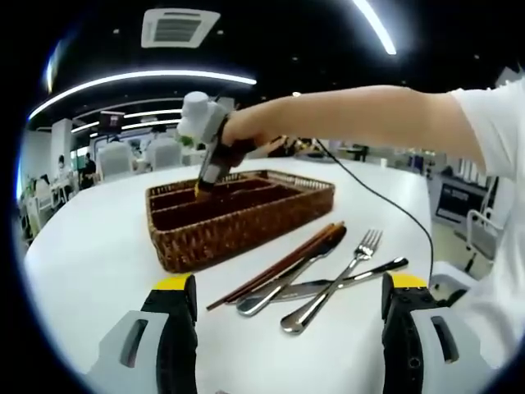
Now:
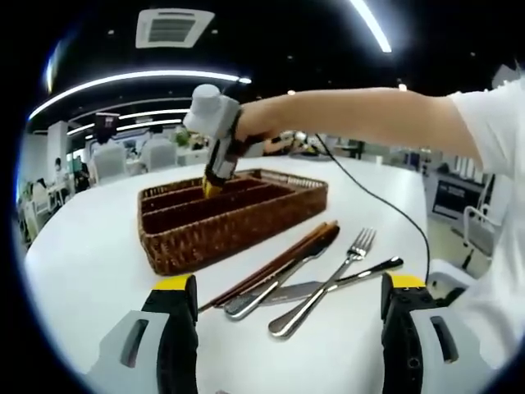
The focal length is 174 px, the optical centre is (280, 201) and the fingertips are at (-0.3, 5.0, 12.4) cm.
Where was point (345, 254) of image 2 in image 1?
[353, 254]
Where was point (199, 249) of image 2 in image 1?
[210, 246]
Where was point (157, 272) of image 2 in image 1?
[166, 269]
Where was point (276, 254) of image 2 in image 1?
[286, 252]
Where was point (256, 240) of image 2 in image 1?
[266, 238]
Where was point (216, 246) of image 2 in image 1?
[227, 244]
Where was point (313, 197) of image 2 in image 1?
[320, 198]
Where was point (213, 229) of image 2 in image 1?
[225, 227]
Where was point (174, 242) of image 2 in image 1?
[185, 239]
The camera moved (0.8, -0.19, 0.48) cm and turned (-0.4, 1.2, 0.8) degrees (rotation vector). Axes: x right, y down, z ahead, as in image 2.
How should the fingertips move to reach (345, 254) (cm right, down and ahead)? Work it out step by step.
Same point in image 1: (353, 254)
Lens distortion: small
With the camera's turn undone = (353, 254) rotated by (0.4, -1.2, -0.8) degrees = (349, 251)
Disparity in x = 349 - 345 = 4 px, too small to triangulate
Estimated depth ~ 20.4 cm
Right of the camera ~ 8.3 cm
Down from the camera ~ 6.7 cm
From the fingertips = (right, down, depth) - fingertips = (8.3, 6.7, 20.4) - (-0.3, 5.0, 12.4) = (8.6, 1.7, 8.0) cm
Would closing now pinch that exact spot? no
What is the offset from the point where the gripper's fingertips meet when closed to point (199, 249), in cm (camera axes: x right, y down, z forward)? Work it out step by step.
Same point in image 1: (210, 246)
Lens distortion: small
With the camera's turn undone = (210, 246) rotated by (0.4, -1.2, -0.8) degrees = (206, 246)
Disparity in x = 206 - 199 = 7 px, too small to triangulate
Estimated depth ~ 17.6 cm
Right of the camera ~ -9.1 cm
Down from the camera ~ 5.3 cm
From the fingertips = (right, down, depth) - fingertips = (-9.1, 5.3, 17.6) - (-0.3, 5.0, 12.4) = (-8.8, 0.3, 5.2) cm
Would closing now pinch that exact spot? no
